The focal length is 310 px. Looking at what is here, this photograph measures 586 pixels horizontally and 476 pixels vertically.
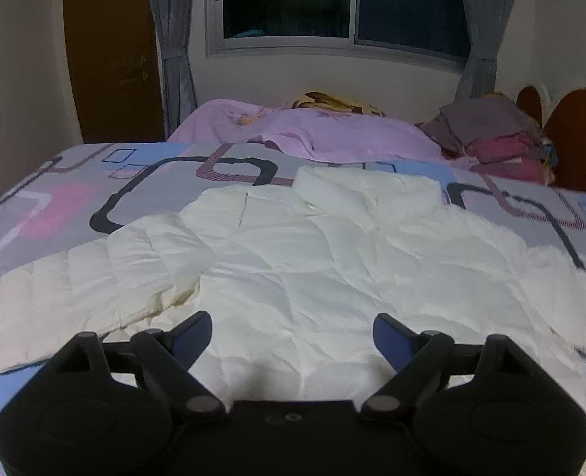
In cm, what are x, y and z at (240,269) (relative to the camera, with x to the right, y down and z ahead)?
(-5.5, 3.3, 32.0)

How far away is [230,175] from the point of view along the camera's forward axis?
0.522m

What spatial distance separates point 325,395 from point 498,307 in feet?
0.706

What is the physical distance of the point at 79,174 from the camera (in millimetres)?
544

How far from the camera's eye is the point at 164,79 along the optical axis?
1.621 metres

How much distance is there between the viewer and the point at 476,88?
4.875ft

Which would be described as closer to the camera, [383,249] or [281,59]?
[383,249]

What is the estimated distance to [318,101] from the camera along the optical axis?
146.2cm

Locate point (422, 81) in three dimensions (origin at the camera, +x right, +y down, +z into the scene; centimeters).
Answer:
(79.9, -98.2, 160.0)

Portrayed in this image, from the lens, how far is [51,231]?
0.396 meters

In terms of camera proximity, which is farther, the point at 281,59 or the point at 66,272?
the point at 281,59

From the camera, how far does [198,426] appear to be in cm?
5.2

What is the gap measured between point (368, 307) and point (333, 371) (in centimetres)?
7.8

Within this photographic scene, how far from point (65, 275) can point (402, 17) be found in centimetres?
201.1

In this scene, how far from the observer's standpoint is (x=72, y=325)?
0.255 meters

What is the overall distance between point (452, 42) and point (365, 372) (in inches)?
79.76

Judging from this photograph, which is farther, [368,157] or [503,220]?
[368,157]

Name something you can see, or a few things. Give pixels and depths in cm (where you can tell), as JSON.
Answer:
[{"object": "window", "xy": [342, 1]}, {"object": "large cream-white padded jacket", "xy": [301, 261], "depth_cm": 33.3}, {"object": "patterned bedspread", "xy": [67, 207], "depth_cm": 44.6}, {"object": "brown door", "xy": [108, 50], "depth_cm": 155.6}, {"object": "pink blanket", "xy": [322, 133], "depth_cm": 74.3}, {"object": "brown headboard", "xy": [585, 138]}]
